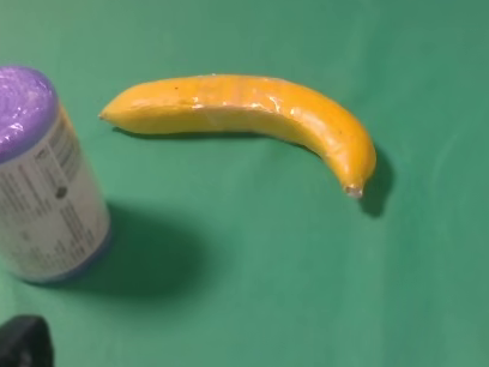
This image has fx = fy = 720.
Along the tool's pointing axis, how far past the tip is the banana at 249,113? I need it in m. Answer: ~0.333 meters
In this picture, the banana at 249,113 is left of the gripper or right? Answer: Left
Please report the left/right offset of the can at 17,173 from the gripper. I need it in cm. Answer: Left by 13.6 centimeters
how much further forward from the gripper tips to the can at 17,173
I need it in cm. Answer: ~21.3 centimeters
